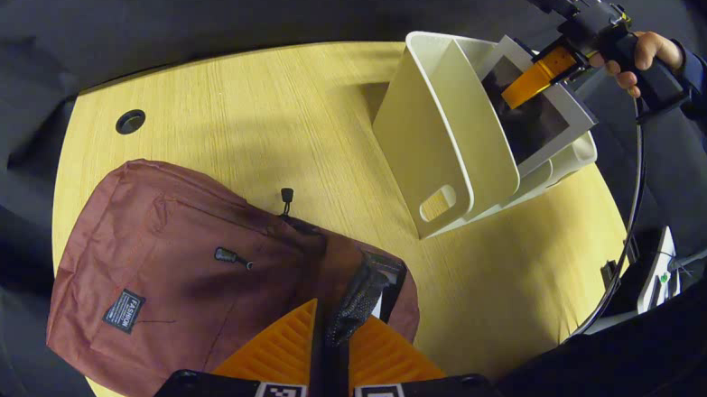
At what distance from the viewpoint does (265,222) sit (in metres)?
0.28

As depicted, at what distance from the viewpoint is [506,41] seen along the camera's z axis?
0.29 m

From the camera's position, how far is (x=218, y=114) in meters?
0.41

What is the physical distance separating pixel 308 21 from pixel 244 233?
41.0 centimetres

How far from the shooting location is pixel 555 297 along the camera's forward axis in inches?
16.30

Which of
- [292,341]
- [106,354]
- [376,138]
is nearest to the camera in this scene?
[292,341]

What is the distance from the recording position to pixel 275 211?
0.37 meters

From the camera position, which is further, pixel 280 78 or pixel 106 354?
pixel 280 78

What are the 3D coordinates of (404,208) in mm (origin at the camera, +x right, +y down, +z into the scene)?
(74, 17, 415)

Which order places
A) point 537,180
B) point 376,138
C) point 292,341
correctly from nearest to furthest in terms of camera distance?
1. point 292,341
2. point 537,180
3. point 376,138

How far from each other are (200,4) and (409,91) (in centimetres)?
33.8

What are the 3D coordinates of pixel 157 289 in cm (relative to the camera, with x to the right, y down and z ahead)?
(-18.9, 10.4, 22.4)

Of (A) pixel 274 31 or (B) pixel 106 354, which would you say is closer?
(B) pixel 106 354

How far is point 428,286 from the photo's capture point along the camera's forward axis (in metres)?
0.38

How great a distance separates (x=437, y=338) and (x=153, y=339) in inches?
13.84

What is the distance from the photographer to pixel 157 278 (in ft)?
0.75

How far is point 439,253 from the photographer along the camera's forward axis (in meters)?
0.40

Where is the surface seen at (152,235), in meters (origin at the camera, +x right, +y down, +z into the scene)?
(-0.199, 0.044, 0.236)

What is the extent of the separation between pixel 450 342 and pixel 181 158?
494 mm

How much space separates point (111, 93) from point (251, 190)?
1.295ft

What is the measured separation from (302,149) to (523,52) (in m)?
0.35

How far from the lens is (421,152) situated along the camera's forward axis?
34.9cm

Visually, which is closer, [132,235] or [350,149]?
[132,235]
